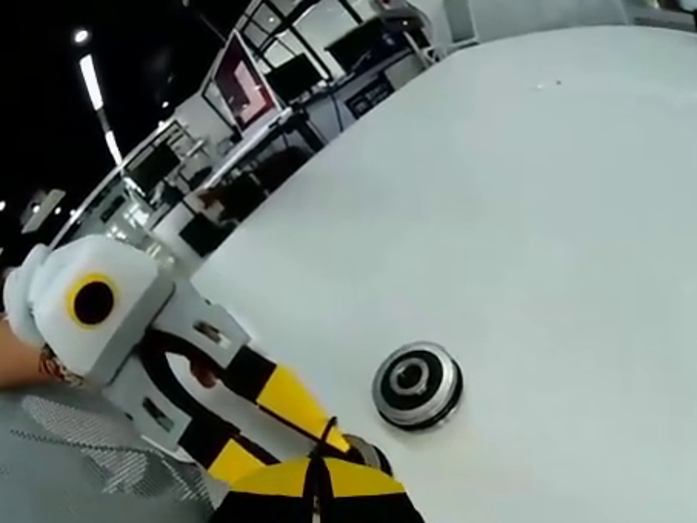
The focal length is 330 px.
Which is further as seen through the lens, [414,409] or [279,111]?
[279,111]

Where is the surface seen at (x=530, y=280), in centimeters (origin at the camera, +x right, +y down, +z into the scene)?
(10.3, 0.8, 16.4)

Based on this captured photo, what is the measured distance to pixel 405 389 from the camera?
0.442ft

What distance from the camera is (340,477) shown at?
8.2cm

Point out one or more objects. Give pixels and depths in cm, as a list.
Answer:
- loose wheel [419, 383]: 13.3 cm

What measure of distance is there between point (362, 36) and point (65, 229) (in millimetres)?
5265

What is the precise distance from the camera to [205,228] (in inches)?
137.95

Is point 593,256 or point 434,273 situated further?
point 434,273

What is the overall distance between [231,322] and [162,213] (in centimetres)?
409.2

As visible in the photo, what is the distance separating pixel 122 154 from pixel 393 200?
18.737ft

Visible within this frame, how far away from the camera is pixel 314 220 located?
39.9 centimetres

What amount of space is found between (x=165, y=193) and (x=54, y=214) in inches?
95.24

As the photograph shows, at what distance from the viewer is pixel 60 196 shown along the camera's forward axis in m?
3.43

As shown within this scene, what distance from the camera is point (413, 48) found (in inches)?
80.06

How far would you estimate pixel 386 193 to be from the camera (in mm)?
344

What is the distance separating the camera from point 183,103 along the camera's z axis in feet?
14.99

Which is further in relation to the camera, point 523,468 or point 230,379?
point 230,379

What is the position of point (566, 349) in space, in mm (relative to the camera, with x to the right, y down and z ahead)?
(103, 37, 123)
